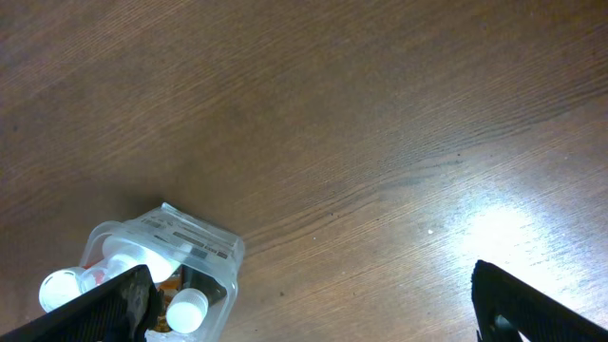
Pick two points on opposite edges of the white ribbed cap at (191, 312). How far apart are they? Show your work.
Actual size ≈ 3.1 cm
Edge pixels: (171, 302), (203, 318)
Size in pixels = √((203 - 171)² + (318 - 302)²) = 36 px
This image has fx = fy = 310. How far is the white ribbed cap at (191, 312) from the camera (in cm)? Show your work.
Distance = focal length · actual size / size in pixels = 310 · 3.1 / 36 = 26.7 cm
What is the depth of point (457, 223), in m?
0.348
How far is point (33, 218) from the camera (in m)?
0.359
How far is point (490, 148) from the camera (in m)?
0.330
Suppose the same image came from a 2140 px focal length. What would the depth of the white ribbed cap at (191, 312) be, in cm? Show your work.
Distance = focal length · actual size / size in pixels = 2140 · 3.1 / 36 = 184.3 cm
